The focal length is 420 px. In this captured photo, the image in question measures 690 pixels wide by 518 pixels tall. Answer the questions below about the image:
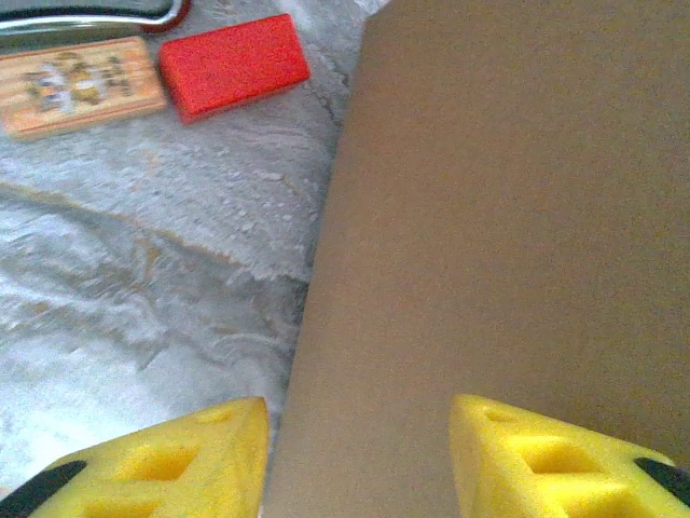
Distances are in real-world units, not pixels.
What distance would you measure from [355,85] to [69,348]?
18.5cm

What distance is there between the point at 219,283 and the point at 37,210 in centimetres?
8.4

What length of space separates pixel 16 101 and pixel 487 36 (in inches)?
6.82

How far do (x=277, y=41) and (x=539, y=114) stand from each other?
12.9 centimetres

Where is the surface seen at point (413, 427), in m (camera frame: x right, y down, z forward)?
(0.020, 0.053, 0.134)

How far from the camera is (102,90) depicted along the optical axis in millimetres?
172

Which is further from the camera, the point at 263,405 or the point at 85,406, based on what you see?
the point at 85,406

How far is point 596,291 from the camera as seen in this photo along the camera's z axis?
0.089 m

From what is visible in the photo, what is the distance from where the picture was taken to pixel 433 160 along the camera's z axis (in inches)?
5.81

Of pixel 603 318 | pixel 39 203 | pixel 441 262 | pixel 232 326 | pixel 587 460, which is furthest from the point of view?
pixel 232 326

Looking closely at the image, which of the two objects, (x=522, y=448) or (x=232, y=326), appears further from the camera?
(x=232, y=326)

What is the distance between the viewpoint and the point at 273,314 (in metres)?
0.235

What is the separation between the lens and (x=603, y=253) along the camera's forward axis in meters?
0.090

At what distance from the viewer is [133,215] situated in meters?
0.196

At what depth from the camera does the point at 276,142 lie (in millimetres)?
224

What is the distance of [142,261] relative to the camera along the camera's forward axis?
0.200m

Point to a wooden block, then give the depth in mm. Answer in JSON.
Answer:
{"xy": [76, 87], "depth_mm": 167}

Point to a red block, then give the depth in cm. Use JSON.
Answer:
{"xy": [234, 65], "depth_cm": 18.1}

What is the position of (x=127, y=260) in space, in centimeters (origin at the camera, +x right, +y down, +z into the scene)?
(-10.4, 0.0, 19.7)
